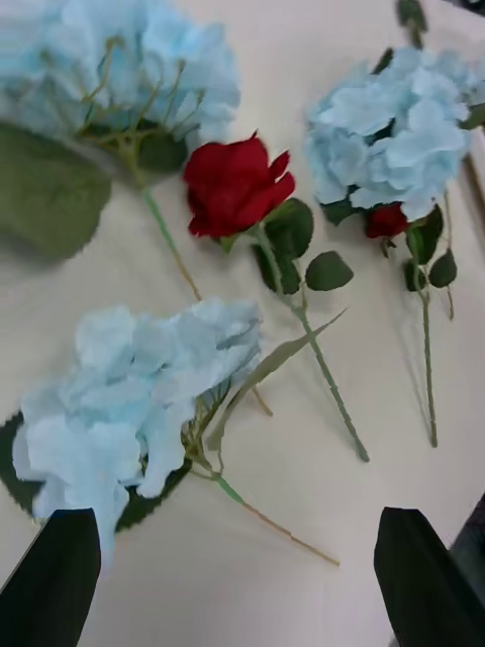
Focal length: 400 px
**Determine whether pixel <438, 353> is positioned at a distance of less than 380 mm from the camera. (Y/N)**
N

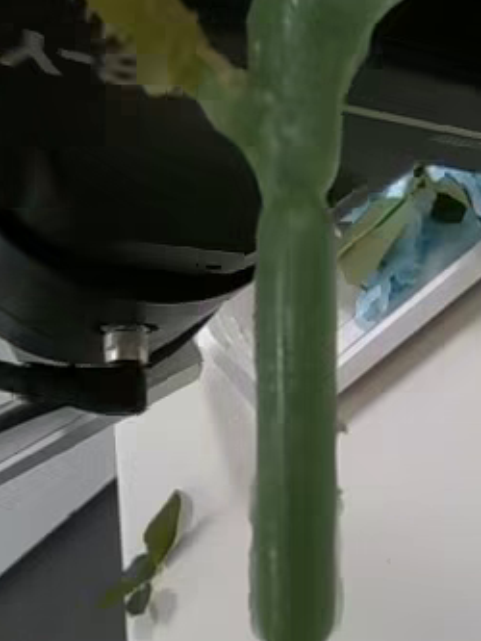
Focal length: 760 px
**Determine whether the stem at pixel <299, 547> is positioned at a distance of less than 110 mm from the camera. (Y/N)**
Y

